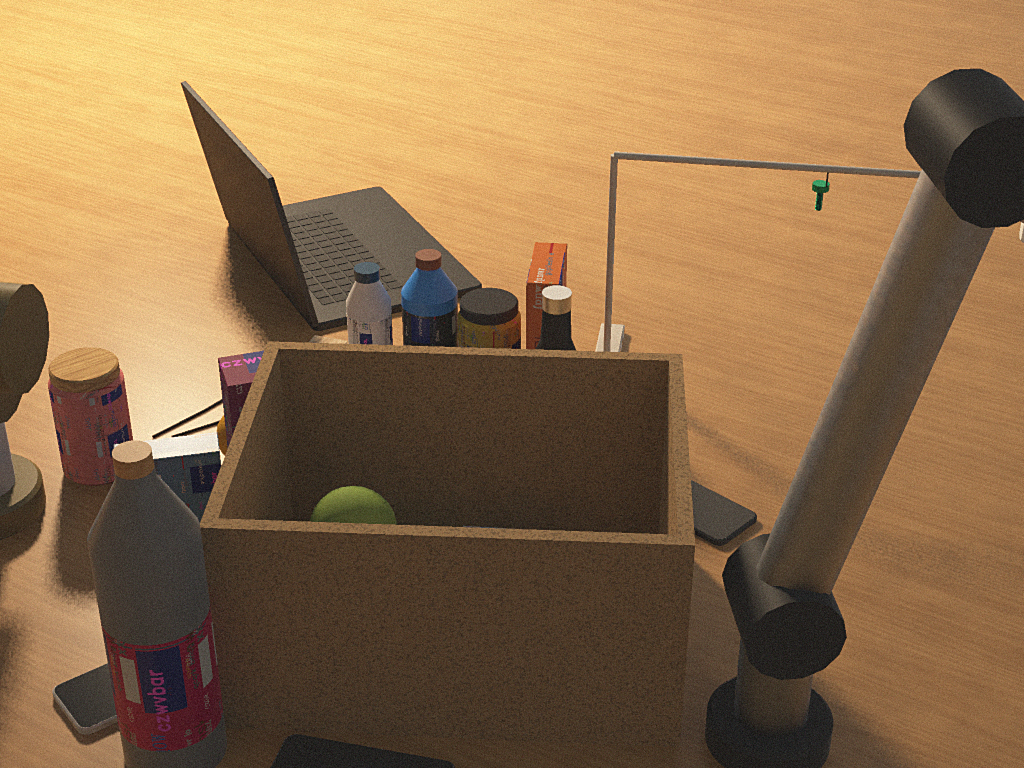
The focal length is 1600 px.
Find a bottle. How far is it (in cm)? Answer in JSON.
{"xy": [156, 619], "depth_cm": 125.4}
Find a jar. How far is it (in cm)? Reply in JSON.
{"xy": [89, 413], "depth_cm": 166.4}
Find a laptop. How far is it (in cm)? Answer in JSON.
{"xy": [315, 230], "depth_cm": 221.8}
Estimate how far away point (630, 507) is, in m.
1.608
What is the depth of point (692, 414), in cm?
184.2
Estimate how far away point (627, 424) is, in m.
1.556
